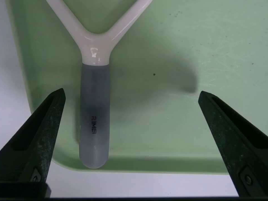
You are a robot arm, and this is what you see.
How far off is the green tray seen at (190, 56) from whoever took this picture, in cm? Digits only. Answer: 12.7
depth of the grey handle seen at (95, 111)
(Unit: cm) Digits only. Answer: 12.0
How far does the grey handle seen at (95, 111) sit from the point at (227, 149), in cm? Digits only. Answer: 8.0
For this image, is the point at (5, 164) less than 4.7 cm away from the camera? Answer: No.
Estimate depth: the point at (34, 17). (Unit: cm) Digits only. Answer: 10.8
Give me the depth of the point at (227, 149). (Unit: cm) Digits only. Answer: 9.6
